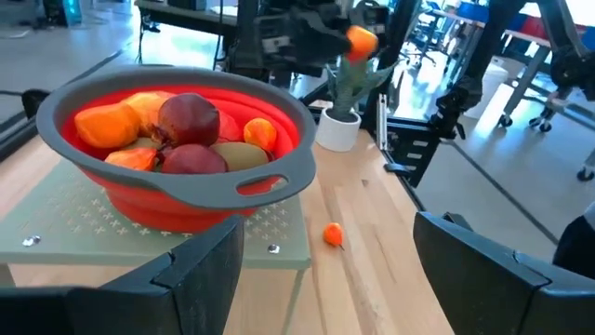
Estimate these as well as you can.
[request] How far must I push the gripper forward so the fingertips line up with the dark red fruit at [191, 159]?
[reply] 0.10 metres.
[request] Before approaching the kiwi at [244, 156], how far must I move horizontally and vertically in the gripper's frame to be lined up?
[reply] Left: 0.06 metres, then down: 0.02 metres.
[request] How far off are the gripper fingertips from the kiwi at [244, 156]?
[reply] 0.16 metres.
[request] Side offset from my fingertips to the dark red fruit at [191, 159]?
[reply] Left: 0.08 metres.
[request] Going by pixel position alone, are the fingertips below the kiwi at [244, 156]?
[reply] Yes.
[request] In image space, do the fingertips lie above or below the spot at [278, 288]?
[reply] Above.
